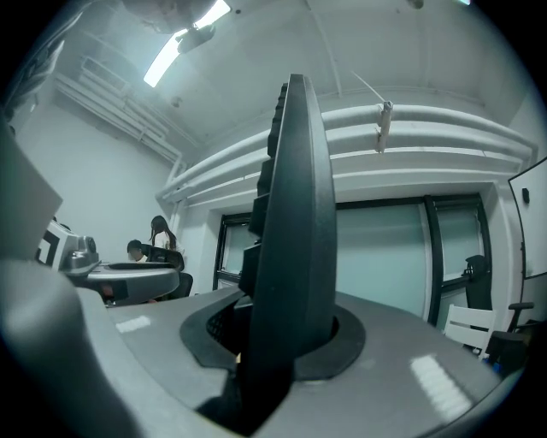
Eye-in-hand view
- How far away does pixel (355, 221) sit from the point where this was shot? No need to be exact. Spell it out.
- One hundred fifteen centimetres.
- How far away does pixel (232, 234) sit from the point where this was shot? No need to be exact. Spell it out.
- One hundred eighty-three centimetres.
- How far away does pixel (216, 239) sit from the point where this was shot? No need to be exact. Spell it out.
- One hundred seventy-six centimetres.
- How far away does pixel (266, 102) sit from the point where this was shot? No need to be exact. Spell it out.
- One hundred forty-four centimetres.
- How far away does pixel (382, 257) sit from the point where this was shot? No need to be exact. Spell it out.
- Ninety-five centimetres.
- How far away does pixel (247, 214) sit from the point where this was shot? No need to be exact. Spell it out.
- One hundred seventy-one centimetres.
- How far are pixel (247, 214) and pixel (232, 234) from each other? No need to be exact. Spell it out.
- Forty centimetres.
